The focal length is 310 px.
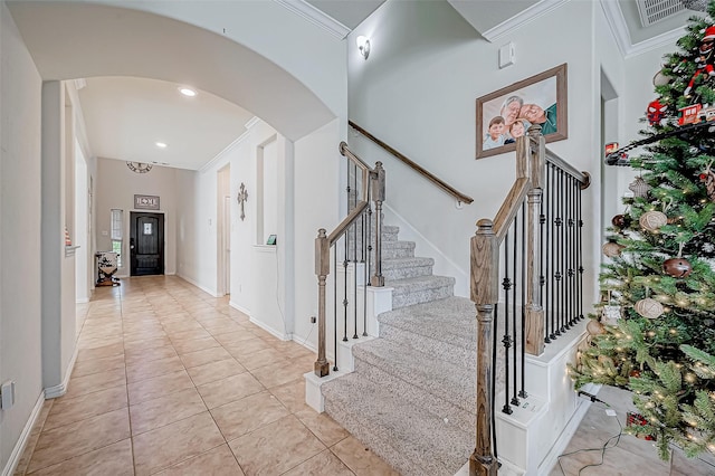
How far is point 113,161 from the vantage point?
8.88 metres

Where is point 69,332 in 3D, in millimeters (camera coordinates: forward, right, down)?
(2785, -2587, 849)

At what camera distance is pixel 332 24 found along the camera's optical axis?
273 centimetres

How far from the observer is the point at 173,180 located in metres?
9.73

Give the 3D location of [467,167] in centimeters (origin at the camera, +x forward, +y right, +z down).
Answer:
(303, 108, -69)

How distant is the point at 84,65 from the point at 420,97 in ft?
9.78

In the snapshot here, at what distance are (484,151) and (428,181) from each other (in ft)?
2.21

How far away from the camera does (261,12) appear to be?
7.66 feet

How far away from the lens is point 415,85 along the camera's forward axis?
357 centimetres

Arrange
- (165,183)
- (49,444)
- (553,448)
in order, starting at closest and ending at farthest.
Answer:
1. (553,448)
2. (49,444)
3. (165,183)

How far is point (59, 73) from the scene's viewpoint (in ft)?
7.32

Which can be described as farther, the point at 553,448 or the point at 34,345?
the point at 34,345

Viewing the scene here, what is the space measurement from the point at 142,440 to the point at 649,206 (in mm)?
3061

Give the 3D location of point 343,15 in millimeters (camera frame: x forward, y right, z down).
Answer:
(2639, -119, -1899)

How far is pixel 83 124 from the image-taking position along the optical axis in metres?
4.57

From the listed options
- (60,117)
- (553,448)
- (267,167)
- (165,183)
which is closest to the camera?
(553,448)

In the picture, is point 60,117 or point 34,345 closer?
point 34,345

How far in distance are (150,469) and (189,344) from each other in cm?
200

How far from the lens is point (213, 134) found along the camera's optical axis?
190 inches

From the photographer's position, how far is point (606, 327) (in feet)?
5.53

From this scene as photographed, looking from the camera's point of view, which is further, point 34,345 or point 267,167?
point 267,167

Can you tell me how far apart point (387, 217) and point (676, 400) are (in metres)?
2.95

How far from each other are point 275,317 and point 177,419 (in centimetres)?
176
